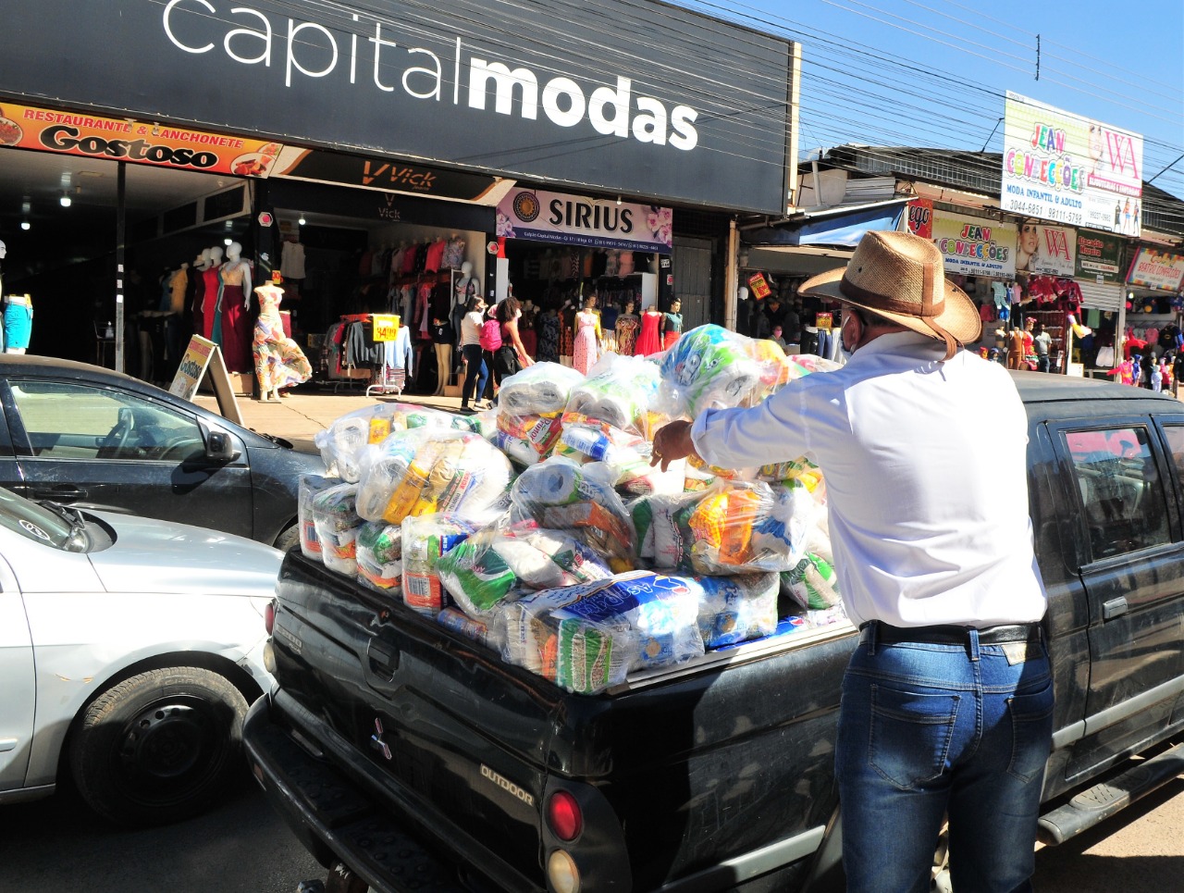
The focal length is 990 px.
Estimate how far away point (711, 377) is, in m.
3.209
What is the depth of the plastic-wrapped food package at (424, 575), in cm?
272.9
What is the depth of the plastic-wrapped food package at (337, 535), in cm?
312.5
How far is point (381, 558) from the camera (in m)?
2.904
